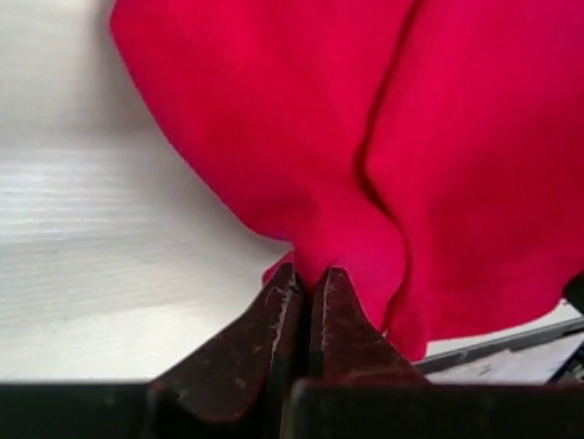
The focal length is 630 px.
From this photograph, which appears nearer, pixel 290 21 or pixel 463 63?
pixel 290 21

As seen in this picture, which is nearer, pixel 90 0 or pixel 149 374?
pixel 90 0

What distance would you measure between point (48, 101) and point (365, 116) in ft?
0.33

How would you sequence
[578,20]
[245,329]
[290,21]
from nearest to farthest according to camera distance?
1. [245,329]
2. [290,21]
3. [578,20]

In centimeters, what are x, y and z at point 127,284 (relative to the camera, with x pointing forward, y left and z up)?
(20.7, 5.3, -2.1)

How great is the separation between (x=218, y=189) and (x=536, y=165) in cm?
14.6

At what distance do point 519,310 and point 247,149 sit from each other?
0.461 feet

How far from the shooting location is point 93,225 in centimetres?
18.7

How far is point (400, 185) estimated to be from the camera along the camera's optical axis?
0.763ft

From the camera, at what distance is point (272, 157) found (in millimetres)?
195

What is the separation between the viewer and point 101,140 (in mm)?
172

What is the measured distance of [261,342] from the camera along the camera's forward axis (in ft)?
0.32

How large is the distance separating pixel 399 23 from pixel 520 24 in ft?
0.18

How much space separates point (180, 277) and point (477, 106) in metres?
0.13

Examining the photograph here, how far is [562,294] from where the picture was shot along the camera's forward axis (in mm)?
251

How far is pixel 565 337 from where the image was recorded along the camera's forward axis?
1.399 feet

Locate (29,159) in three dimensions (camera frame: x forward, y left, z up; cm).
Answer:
(16.5, 6.7, 1.5)

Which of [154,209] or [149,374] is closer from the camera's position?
[154,209]

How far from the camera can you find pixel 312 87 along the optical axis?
0.627 feet

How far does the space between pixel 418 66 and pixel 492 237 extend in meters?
0.09

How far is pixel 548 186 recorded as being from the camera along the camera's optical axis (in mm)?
259

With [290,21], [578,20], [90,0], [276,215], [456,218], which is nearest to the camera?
[90,0]

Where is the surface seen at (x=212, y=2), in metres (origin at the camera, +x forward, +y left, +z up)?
(0.159, 0.020, 0.055)
